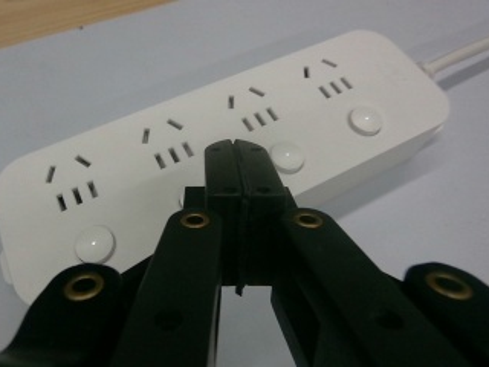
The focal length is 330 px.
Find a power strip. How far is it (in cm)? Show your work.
Pixel: (341, 104)
Opposite edges: (3, 242), (431, 81)
Apparent span = √((431 − 3)² + (242 − 81)²) = 457 px
Real span ≈ 19.8 cm
Distance from the camera = focal length × real span ÷ apparent span = 330 × 19.8 ÷ 457 = 14.3 cm
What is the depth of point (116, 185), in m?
0.132
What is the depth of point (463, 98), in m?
0.198
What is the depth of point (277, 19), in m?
0.225
